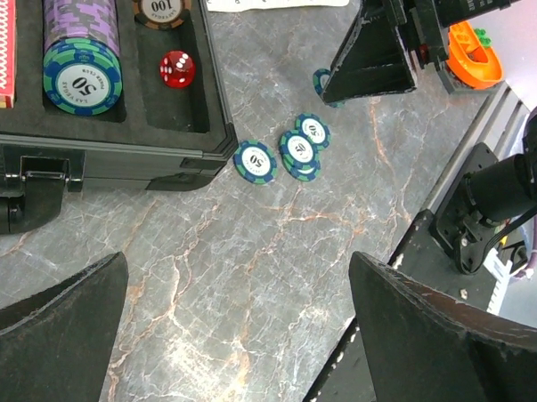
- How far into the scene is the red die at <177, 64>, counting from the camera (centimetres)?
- 25.0 centimetres
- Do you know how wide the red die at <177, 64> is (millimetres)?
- 24 millimetres
